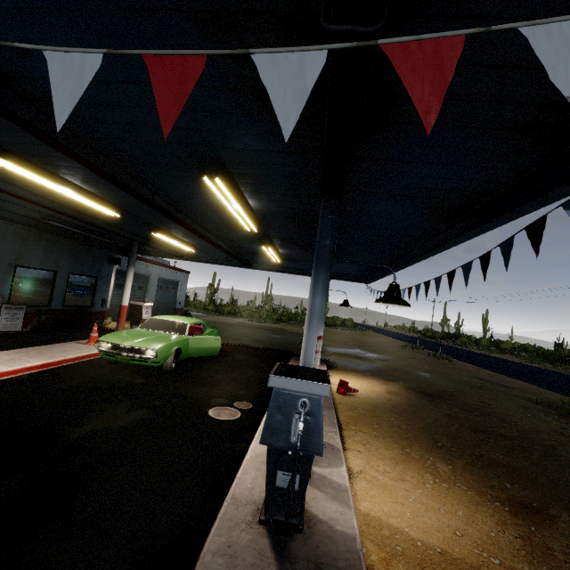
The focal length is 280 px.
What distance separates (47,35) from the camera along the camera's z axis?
2.24m

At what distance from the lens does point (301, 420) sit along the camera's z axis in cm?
279

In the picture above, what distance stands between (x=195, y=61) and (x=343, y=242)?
6692 millimetres

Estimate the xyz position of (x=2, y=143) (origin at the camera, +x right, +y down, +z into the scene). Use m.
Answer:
(-4.34, -2.17, 4.37)

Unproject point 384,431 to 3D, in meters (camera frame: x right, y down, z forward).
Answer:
(2.15, 3.16, 6.16)

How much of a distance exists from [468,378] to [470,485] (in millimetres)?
10629

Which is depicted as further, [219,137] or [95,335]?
[95,335]

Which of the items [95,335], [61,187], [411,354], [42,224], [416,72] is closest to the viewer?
[416,72]

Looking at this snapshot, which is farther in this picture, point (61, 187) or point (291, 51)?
point (61, 187)

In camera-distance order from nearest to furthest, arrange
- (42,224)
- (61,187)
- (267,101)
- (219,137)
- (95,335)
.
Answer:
(267,101) → (219,137) → (61,187) → (95,335) → (42,224)

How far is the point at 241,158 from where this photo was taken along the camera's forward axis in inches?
149

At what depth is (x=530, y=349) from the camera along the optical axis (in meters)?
48.8

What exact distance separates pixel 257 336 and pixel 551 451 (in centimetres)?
1636

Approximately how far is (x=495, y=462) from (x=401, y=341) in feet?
103

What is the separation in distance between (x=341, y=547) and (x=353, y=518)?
1.53 ft

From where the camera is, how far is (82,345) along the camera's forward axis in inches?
372

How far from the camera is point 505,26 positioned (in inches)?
41.6

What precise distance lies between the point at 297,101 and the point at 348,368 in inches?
506

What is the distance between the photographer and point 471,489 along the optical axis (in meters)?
4.31

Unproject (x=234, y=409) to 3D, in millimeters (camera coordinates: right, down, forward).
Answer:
(-1123, 2772, 6359)

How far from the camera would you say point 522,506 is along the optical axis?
400cm

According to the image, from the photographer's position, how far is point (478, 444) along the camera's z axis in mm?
5973

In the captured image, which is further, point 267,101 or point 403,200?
point 403,200
